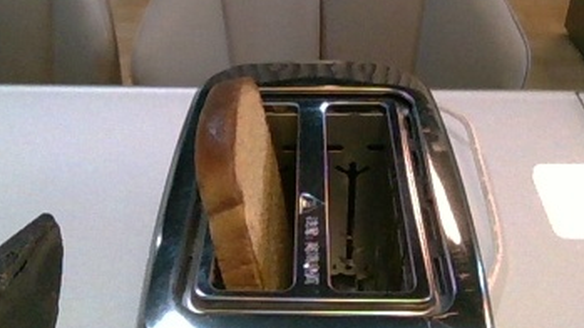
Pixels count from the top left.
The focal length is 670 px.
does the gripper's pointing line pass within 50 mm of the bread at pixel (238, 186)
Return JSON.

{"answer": false}

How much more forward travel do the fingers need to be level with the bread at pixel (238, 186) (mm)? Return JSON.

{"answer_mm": 156}

